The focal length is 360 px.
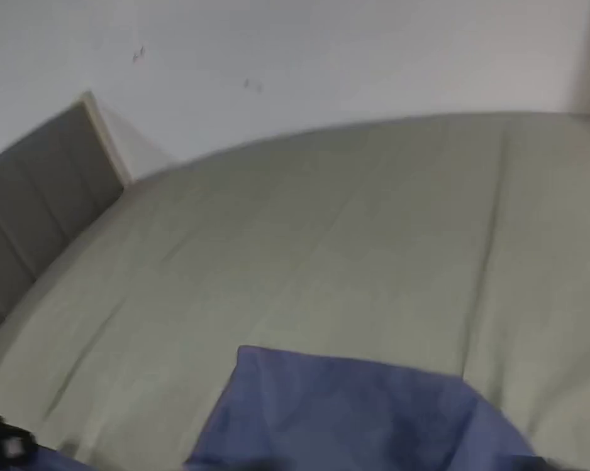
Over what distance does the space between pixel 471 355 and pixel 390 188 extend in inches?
13.76

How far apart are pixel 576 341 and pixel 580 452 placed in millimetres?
105

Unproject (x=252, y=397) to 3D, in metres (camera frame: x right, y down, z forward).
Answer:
(-0.044, 0.145, 0.305)

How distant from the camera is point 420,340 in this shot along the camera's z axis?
0.967 ft

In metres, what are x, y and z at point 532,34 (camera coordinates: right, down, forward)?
(0.508, -0.520, 0.647)

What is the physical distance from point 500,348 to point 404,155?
0.483 meters

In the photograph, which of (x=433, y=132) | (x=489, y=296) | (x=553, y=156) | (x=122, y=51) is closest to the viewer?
(x=489, y=296)

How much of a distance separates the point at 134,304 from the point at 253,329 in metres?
0.264

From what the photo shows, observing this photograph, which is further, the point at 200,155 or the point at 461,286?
the point at 200,155

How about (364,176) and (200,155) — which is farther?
(200,155)

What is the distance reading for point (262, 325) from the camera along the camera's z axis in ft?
1.275

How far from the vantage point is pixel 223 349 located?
38.0 cm

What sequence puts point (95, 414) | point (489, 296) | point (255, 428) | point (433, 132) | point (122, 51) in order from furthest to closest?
1. point (122, 51)
2. point (433, 132)
3. point (95, 414)
4. point (489, 296)
5. point (255, 428)

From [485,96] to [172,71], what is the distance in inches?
33.98

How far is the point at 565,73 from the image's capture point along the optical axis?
66.0 centimetres

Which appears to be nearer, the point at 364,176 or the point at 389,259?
the point at 389,259

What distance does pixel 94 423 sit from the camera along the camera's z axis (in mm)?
359

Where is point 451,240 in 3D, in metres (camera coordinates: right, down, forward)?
(0.186, 0.002, 0.399)

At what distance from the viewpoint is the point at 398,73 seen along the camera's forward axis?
0.821 meters

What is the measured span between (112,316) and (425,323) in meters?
0.487

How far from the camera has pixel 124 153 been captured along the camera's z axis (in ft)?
3.955

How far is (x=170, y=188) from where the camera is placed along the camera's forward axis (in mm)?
1045

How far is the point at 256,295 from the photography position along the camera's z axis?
0.440 m
